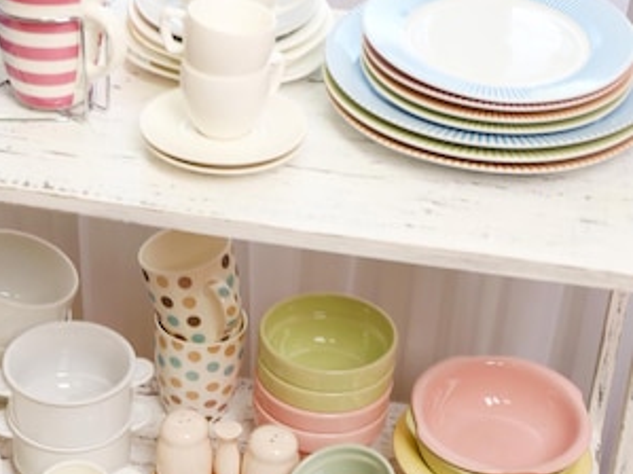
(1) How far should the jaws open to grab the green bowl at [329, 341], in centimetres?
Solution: 12.0 cm.
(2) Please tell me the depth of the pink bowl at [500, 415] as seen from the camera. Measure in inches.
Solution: 79.8 in.
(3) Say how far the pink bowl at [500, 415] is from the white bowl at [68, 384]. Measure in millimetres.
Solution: 371 mm.
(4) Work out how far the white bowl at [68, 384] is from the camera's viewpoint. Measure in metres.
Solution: 2.045 m.
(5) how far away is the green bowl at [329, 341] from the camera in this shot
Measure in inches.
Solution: 81.2 in.
